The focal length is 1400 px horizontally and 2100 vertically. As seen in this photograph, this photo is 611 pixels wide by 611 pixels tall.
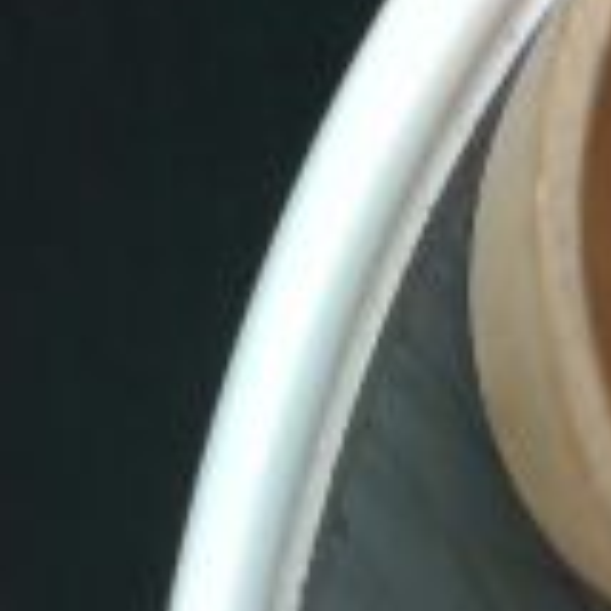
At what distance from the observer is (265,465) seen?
0.19m

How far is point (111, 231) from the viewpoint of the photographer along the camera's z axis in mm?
379

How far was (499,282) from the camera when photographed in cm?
15.3

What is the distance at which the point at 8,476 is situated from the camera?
37.6 centimetres

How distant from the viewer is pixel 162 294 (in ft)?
1.24

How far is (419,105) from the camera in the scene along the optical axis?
194mm

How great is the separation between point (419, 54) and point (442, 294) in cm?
2.3

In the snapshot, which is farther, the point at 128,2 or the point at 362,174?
the point at 128,2

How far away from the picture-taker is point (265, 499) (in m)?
0.19

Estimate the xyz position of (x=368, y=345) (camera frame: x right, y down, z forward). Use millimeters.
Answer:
(9, 4, 197)

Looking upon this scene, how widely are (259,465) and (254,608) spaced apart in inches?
0.52

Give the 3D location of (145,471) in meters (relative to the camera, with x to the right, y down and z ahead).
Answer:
(-0.043, 0.030, 0.373)

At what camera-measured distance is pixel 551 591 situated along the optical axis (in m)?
0.20

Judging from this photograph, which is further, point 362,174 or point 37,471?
point 37,471

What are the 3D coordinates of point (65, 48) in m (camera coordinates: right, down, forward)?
(-0.065, -0.047, 0.384)

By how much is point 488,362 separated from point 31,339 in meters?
0.23

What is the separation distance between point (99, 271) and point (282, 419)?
19.6 centimetres

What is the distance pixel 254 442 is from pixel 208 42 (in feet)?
0.67

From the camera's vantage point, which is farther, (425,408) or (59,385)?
(59,385)

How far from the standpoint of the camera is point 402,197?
7.69 inches
